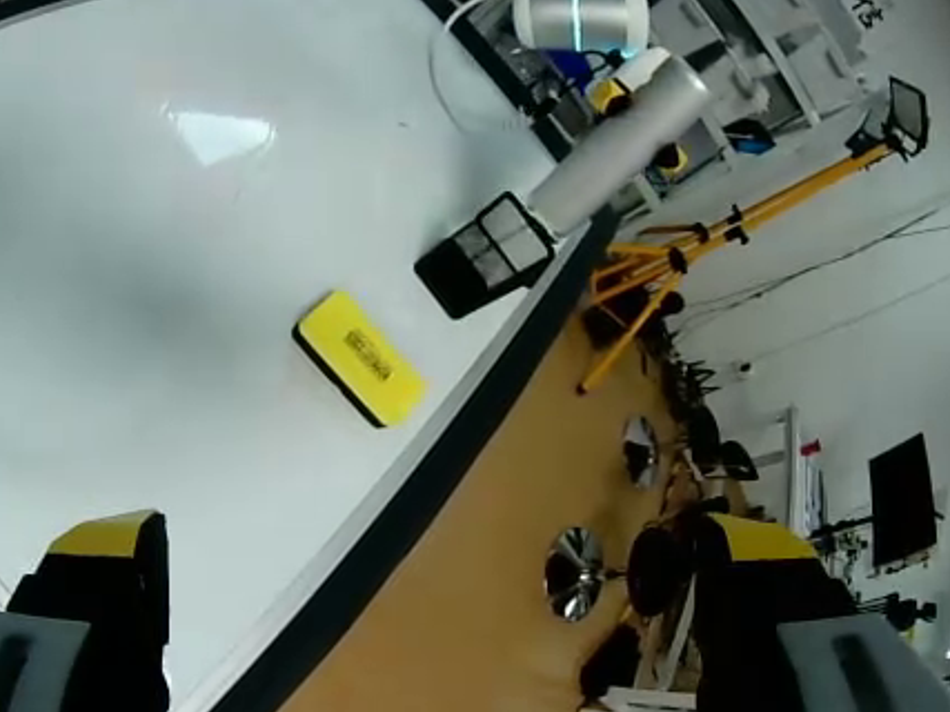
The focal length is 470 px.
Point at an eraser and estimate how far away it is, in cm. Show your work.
Location: (357, 357)
Edges: (312, 305), (410, 414)
Span in the image = √((410 − 312)² + (414 − 305)²) = 147 px
True span ≈ 11.5 cm
Depth = focal length × true span / span in the image = 470 × 11.5 / 147 = 36.8 cm
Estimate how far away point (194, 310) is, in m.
0.309
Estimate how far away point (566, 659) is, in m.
1.368
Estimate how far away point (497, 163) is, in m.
0.631
